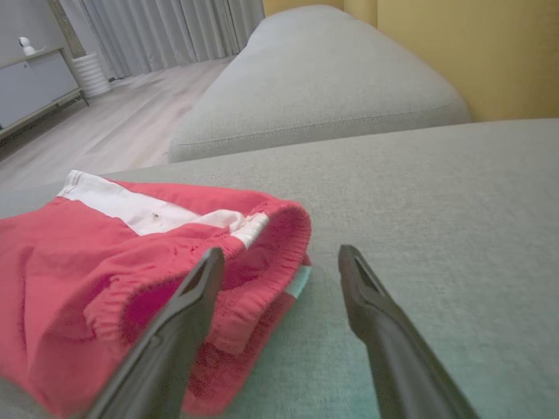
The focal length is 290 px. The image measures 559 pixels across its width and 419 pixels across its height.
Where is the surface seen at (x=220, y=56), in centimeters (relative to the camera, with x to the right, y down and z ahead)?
(-66.2, -172.1, 335.9)

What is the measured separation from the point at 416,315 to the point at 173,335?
0.123 metres

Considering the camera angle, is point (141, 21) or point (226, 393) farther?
point (141, 21)

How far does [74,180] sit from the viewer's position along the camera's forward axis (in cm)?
31.5

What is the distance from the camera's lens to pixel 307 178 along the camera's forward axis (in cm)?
26.4

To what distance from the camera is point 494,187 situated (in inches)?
8.41

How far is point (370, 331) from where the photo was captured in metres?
0.075

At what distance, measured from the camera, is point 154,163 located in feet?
4.331

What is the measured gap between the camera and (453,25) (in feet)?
1.911

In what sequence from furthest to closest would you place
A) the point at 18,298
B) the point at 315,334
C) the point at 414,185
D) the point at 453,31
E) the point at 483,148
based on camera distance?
the point at 453,31
the point at 483,148
the point at 414,185
the point at 18,298
the point at 315,334

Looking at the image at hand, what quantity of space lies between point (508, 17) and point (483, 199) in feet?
1.302

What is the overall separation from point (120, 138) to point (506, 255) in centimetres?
195.4

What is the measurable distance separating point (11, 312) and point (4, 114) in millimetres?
2508

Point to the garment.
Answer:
(49, 279)

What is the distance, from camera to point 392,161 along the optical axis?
269mm

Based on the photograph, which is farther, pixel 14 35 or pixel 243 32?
pixel 243 32

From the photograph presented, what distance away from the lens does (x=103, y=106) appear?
8.270ft

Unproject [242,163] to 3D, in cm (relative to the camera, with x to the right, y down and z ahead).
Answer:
(-4.1, -5.1, 32.4)
